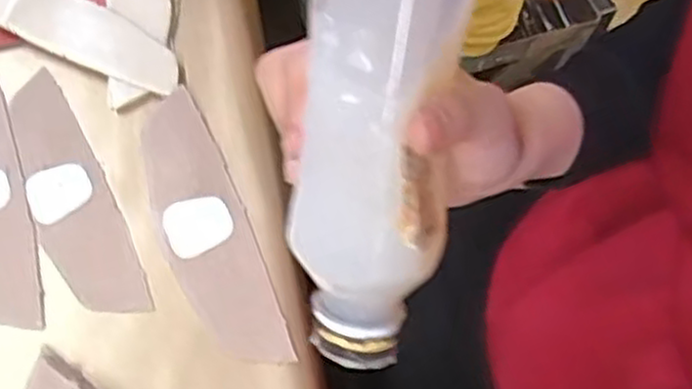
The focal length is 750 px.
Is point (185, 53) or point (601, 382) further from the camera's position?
point (185, 53)

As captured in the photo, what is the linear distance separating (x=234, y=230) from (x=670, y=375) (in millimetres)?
236

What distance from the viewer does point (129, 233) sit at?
1.440 feet

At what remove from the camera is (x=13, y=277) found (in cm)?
41.8

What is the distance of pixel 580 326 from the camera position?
448 mm

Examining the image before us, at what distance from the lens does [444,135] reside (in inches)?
9.88

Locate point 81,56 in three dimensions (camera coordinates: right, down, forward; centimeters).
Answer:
(-17.7, -9.2, 47.6)

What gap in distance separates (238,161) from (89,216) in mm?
97

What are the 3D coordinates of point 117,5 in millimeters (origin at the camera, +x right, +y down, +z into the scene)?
(-157, -130, 491)

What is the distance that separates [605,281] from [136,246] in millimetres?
263

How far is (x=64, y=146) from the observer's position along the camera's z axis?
458 millimetres

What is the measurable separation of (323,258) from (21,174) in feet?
0.864

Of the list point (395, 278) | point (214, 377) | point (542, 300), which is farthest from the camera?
point (542, 300)

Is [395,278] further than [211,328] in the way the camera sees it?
No

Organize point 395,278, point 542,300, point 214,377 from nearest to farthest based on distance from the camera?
1. point 395,278
2. point 214,377
3. point 542,300

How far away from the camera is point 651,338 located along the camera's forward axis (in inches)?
16.60

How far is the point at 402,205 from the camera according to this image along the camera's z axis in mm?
254

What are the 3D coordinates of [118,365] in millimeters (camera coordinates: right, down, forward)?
(-126, 94, 411)

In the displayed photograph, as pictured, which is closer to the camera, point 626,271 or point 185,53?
point 626,271

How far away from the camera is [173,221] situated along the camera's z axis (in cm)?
44.3

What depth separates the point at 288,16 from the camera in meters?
0.766

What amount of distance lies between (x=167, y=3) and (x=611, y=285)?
1.073ft

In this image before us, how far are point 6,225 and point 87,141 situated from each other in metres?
0.073
